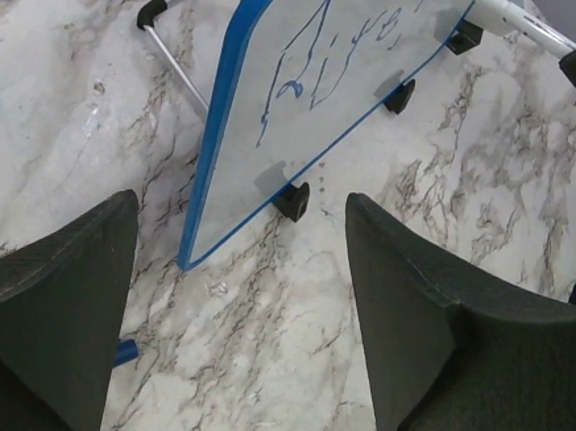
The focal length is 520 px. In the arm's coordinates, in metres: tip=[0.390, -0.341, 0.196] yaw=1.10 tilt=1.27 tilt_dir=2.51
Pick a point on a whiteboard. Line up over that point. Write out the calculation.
Whiteboard: at (355, 11)
Spot straight below the gripper: (110, 268)
Gap right in the image ≈ 0.045 m
Gap up in the image ≈ 0.078 m
Image right, in the arm's axes = (cos(yaw), sin(yaw)) = (cos(1.10), sin(1.10)) = (0.454, 0.891)
Image up, in the arm's axes = (-sin(yaw), cos(yaw)) = (-0.891, 0.454)
Move = gap right × image right + gap up × image up = 0.045 × (0.454, 0.891) + 0.078 × (-0.891, 0.454) = (-0.049, 0.076) m
New position = tip + move = (0.390, -0.341) + (-0.049, 0.076) = (0.341, -0.265) m
Length of the move = √((-0.049)² + 0.076²) = 0.090 m
Lined up before the move (within 0.02 m)? 0.090 ≥ 0.02, so no
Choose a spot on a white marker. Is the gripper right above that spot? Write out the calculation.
White marker: at (554, 41)
Spot straight below the gripper: (110, 268)
Gap right in the image ≈ 0.175 m
Gap up in the image ≈ 0.104 m
Image right, in the arm's axes = (cos(yaw), sin(yaw)) = (cos(1.10), sin(1.10)) = (0.454, 0.891)
Image up, in the arm's axes = (-sin(yaw), cos(yaw)) = (-0.891, 0.454)
Move = gap right × image right + gap up × image up = 0.175 × (0.454, 0.891) + 0.104 × (-0.891, 0.454) = (-0.013, 0.203) m
New position = tip + move = (0.390, -0.341) + (-0.013, 0.203) = (0.377, -0.138) m
Length of the move = √((-0.013)² + 0.203²) = 0.203 m
Lined up (within 0.02 m)? 0.203 ≥ 0.02, so no
